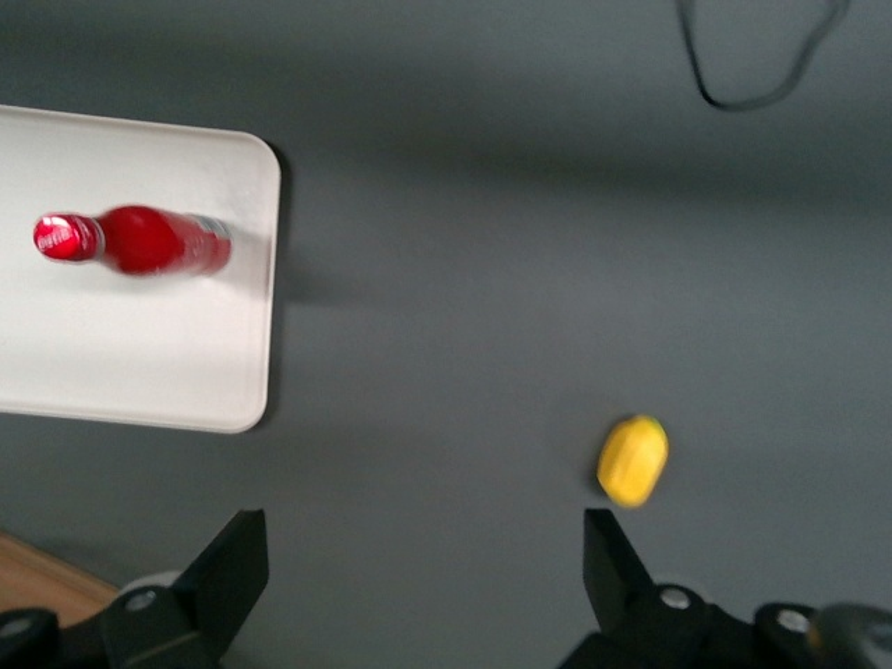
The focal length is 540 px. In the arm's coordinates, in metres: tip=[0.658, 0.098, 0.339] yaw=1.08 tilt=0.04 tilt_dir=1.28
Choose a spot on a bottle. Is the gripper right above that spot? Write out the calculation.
Bottle: pixel (137, 240)
Spot straight below the gripper: (428, 348)
Gap right in the picture ≈ -0.188 m
Gap up in the picture ≈ 0.096 m
Picture right, in the arm's axes = (cos(yaw), sin(yaw)) = (cos(1.08), sin(1.08)) = (0.471, 0.882)
Picture up, in the arm's axes = (-sin(yaw), cos(yaw)) = (-0.882, 0.471)
Move = gap right × picture right + gap up × picture up = -0.188 × (0.471, 0.882) + 0.096 × (-0.882, 0.471) = (-0.173, -0.121) m
Target = tip + move = (0.658, 0.098) + (-0.173, -0.121) = (0.485, -0.023) m
Distance to move = √((-0.173)² + (-0.121)²) = 0.211 m
Lined up (within 0.02 m)? 0.211 ≥ 0.02, so no
